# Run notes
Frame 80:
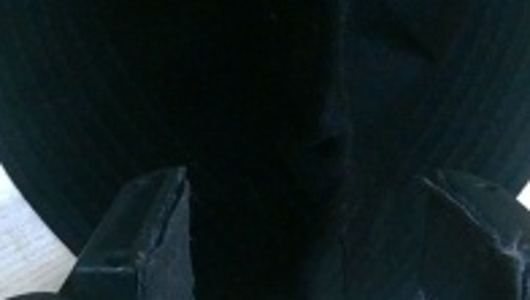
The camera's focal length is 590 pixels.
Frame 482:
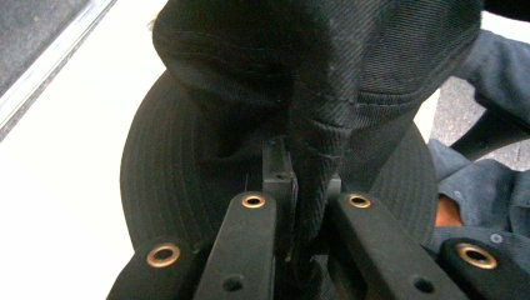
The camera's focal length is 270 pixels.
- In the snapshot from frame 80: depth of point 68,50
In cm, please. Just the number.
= 20
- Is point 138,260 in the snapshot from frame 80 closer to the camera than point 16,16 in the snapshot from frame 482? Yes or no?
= Yes.
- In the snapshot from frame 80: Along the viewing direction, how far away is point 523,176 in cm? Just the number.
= 21
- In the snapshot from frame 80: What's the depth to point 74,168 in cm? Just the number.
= 20
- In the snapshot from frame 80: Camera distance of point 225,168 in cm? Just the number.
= 18
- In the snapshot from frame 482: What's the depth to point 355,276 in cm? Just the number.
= 7
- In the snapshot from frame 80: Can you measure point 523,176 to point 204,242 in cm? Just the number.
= 11
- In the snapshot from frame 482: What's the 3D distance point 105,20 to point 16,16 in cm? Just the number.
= 107
